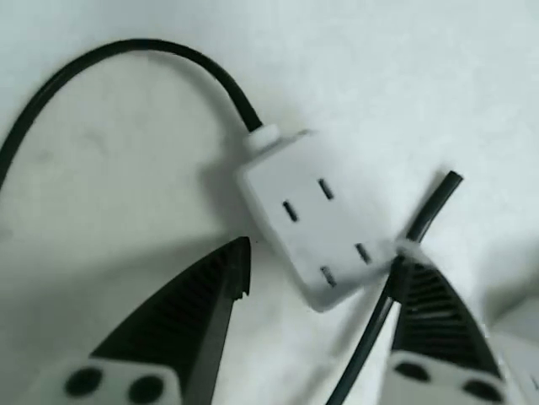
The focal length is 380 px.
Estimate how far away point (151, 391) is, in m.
0.071
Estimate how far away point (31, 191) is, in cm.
12.9
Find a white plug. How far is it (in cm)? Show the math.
Position in the image: (296, 187)
Edge pixels: (261, 127), (361, 285)
Size in pixels = √((361 - 261)² + (285 - 127)²) = 187 px
True size ≈ 5.9 cm
Distance = focal length × true size / size in pixels = 380 × 5.9 / 187 = 12.0 cm
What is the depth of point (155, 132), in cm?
13.2
